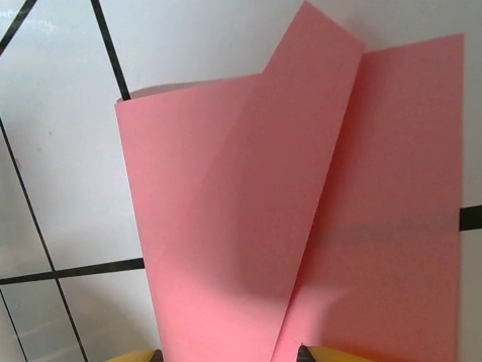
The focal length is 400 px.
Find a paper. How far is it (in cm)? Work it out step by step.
Pixel: (376, 297)
Endpoints: (311, 235), (458, 281)
Size in pixels = √((458 − 311)² + (281 − 235)²) = 154 px
Real size ≈ 3.0 cm
Distance = focal length × real size ÷ size in pixels = 400 × 3.0 ÷ 154 = 7.8 cm
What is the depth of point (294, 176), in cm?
8.8
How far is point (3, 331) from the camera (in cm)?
29.0
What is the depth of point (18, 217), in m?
0.21
